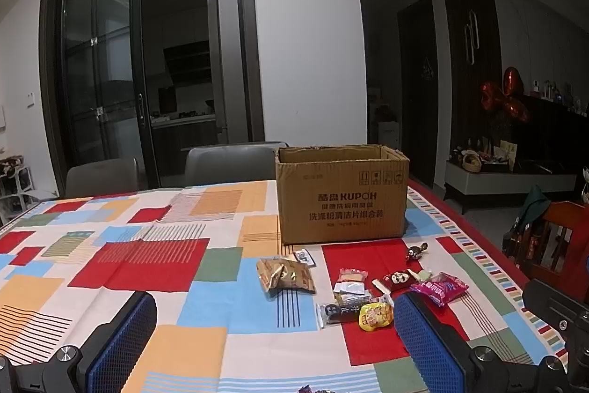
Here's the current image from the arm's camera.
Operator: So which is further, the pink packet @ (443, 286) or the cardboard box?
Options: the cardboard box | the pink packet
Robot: the cardboard box
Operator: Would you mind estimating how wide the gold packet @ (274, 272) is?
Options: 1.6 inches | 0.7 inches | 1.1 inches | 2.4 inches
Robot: 1.6 inches
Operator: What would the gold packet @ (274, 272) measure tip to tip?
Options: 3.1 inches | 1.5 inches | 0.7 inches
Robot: 3.1 inches
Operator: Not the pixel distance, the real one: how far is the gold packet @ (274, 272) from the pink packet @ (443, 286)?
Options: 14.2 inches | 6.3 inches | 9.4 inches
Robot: 9.4 inches
